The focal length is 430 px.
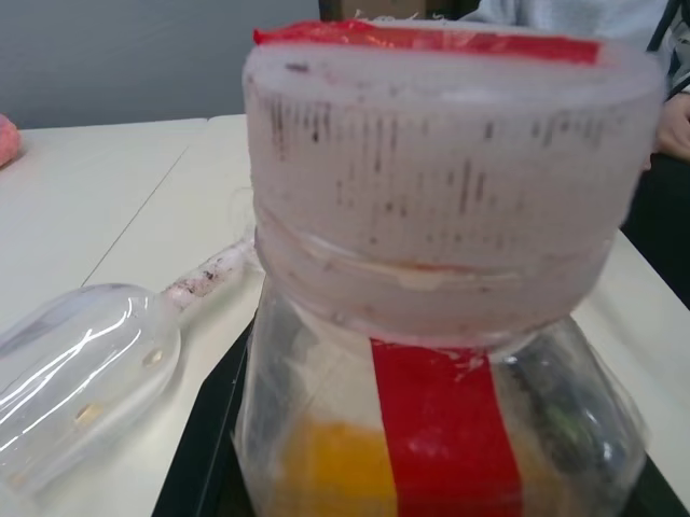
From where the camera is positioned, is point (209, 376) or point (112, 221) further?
point (112, 221)

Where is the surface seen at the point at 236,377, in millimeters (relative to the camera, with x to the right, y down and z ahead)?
(-19, 20, 74)

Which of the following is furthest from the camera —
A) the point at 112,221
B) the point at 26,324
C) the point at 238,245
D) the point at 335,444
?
the point at 112,221

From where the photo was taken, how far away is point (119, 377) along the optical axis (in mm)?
191

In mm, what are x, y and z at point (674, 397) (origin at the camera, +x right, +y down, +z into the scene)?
(156, 64, 199)

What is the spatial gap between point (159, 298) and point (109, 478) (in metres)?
0.084

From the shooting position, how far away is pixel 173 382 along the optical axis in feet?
0.741

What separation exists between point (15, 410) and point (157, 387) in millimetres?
56

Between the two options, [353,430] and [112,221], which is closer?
[353,430]

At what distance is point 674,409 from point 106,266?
0.360 m

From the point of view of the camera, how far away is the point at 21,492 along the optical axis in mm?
187

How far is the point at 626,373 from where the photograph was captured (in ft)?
0.687

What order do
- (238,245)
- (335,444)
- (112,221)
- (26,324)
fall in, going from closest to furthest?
(335,444), (26,324), (238,245), (112,221)

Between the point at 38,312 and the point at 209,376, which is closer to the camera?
the point at 209,376

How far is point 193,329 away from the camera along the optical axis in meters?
0.254

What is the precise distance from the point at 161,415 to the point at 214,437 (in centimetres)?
17.3

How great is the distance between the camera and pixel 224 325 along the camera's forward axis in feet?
0.833

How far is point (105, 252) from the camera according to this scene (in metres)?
0.331

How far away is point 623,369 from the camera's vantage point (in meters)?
0.211

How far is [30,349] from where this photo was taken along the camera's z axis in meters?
0.176

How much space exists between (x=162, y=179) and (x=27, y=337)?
0.913 ft

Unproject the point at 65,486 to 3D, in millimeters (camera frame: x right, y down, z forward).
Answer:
(-127, 101, 189)

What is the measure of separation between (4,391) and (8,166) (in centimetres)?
45.5
